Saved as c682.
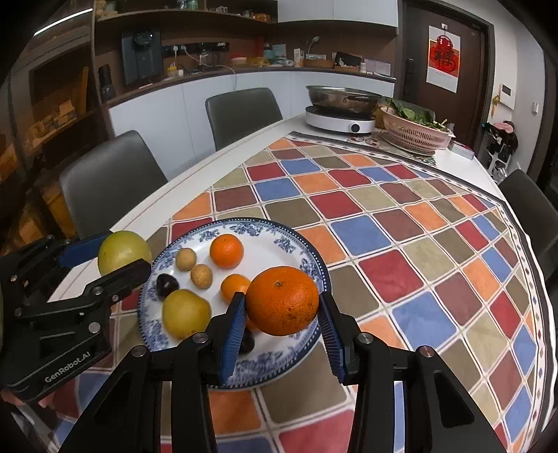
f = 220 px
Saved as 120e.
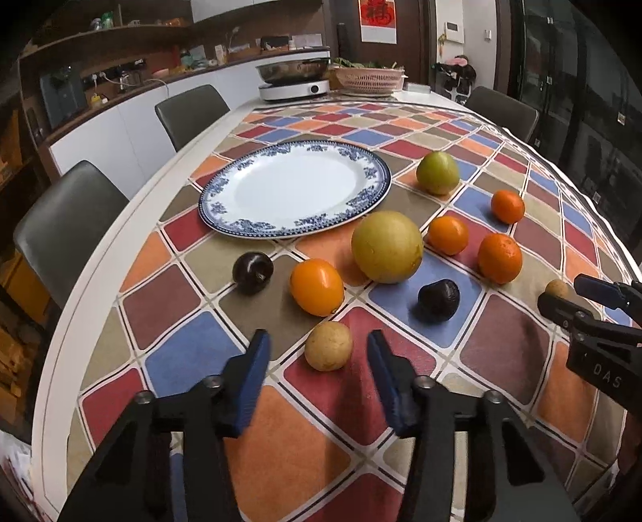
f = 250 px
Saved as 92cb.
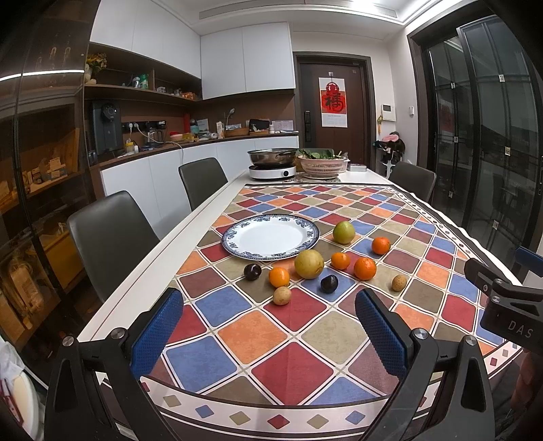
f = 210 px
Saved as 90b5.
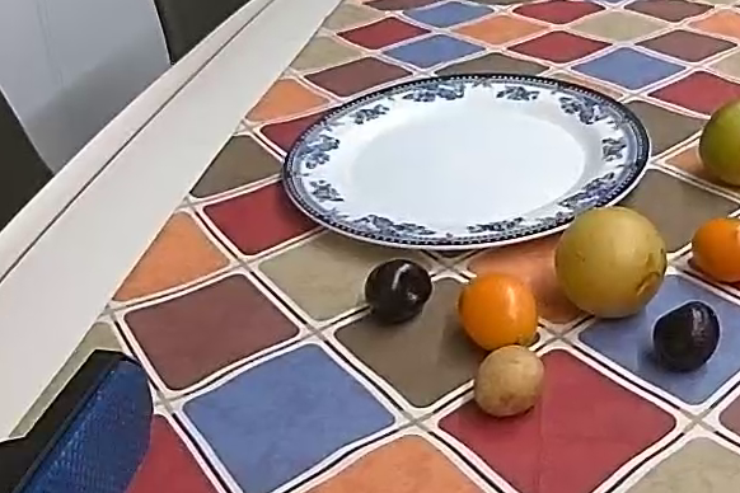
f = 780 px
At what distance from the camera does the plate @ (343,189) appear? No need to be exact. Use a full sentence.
The range from the camera to the plate @ (343,189) is 44 cm.
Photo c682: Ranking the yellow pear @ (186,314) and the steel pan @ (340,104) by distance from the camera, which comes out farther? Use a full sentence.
Of the yellow pear @ (186,314) and the steel pan @ (340,104), the more distant from the viewpoint is the steel pan.
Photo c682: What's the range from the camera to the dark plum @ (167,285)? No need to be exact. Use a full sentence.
The dark plum @ (167,285) lies at roughly 21 cm from the camera.
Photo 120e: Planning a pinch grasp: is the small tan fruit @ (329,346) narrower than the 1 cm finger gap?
no
